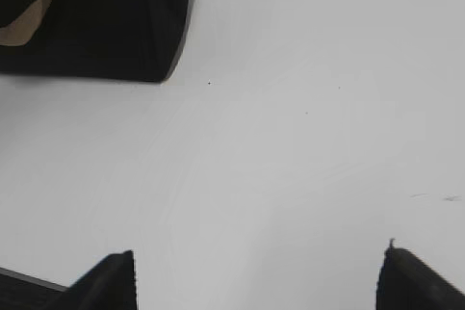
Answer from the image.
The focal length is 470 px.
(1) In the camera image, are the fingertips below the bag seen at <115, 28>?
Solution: Yes.
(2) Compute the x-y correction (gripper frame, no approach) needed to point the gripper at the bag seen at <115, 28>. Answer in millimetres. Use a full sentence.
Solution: In the gripper's frame, pointing the fingers straight at the bag seen at <115, 28> calls for a shift of 119 mm left and 31 mm up.
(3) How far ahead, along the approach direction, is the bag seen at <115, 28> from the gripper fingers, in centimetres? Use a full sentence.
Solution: In the gripper's forward direction, the gap from the tips to the bag seen at <115, 28> measures 33.8 cm.
